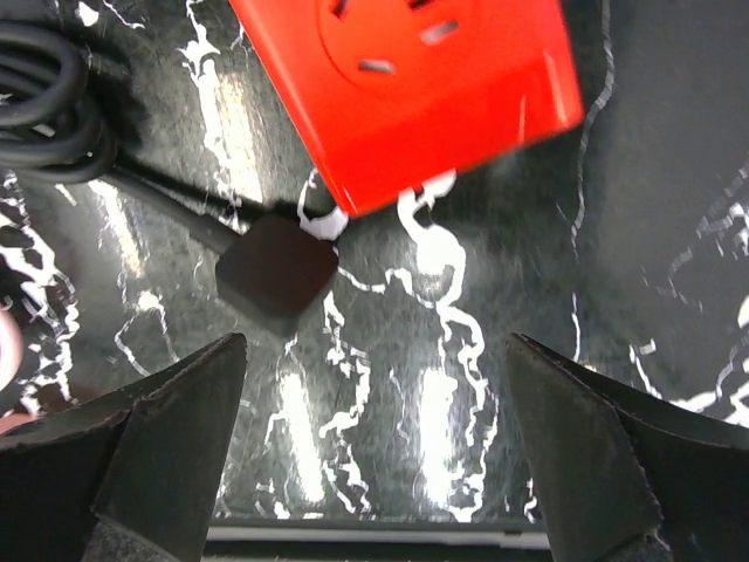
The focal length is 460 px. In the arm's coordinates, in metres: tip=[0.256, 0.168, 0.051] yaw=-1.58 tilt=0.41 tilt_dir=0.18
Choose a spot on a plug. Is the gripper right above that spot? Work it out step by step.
Plug: at (276, 272)
Going straight down, the gripper lands at: (383, 286)
Gap right in the image ≈ -0.033 m
Gap up in the image ≈ 0.020 m
Image right, in the arm's axes = (cos(yaw), sin(yaw)) = (cos(-1.58), sin(-1.58)) = (-0.009, -1.000)
Image up, in the arm's axes = (-sin(yaw), cos(yaw)) = (1.000, -0.009)
Move = gap right × image right + gap up × image up = -0.033 × (-0.009, -1.000) + 0.020 × (1.000, -0.009) = (0.020, 0.033) m
Goal = tip + move = (0.256, 0.168) + (0.020, 0.033) = (0.276, 0.201) m
Length of the move = √(0.020² + 0.033²) = 0.039 m
Lined up (within 0.02 m)? 0.039 ≥ 0.02, so no
